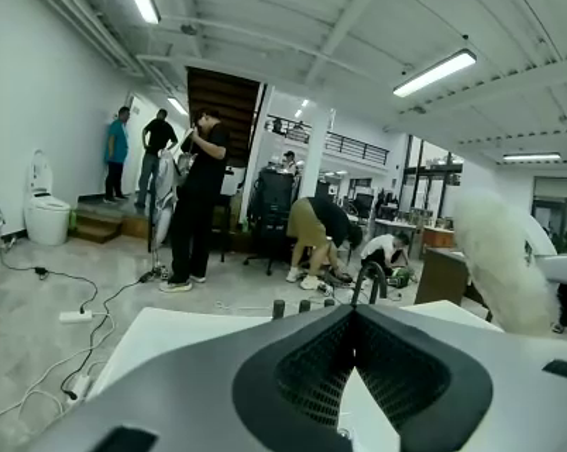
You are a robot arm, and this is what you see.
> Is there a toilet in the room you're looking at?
Yes, on the left.
> Which would the camera see as farther away: the point at <292, 88> or the spot seen at <502, 259>?
The point at <292, 88>
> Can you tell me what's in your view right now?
I see a large white workshop-like room with several people standing or bending over, cables on the floor, a toilet on the left, and dark gripper parts close to the camera.
> closer to camera: the point at <349, 262> or the point at <264, 152>?
The point at <349, 262>
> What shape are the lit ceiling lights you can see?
Long and rectangular.
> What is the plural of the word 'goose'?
Geese.
